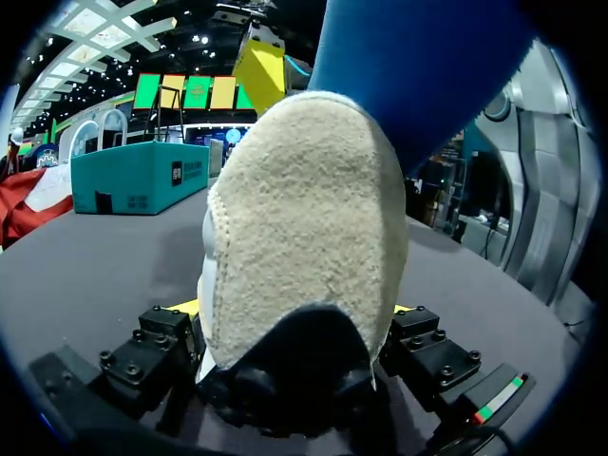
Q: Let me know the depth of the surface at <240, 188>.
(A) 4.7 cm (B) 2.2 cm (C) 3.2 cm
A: (A) 4.7 cm
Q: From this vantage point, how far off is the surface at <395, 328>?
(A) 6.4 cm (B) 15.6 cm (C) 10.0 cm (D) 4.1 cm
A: (A) 6.4 cm
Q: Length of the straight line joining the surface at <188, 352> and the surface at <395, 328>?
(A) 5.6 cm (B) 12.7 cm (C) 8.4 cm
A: (C) 8.4 cm
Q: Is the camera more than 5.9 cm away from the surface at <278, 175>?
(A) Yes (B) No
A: (B) No
